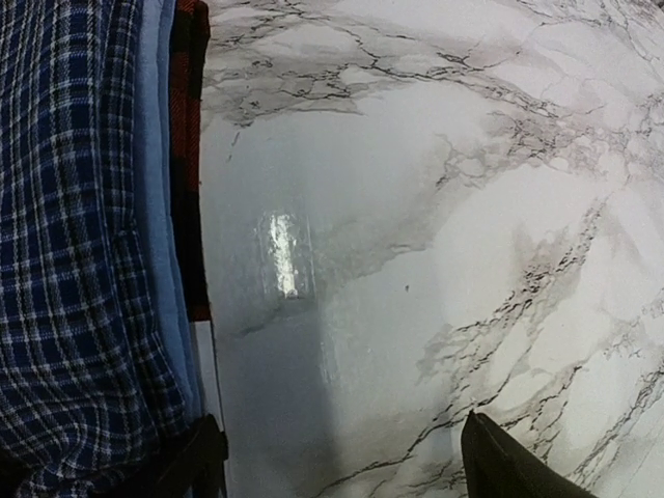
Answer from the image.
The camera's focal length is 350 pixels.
Judging by eye, the surface at (145, 181) is 2.9 in from the camera.
The estimated depth of the surface at (508, 411) from the camera is 4.5 in.
Looking through the camera, the surface at (459, 470) is about 4.3 in away.
Measured from the camera, the surface at (518, 429) is 4.5 in away.
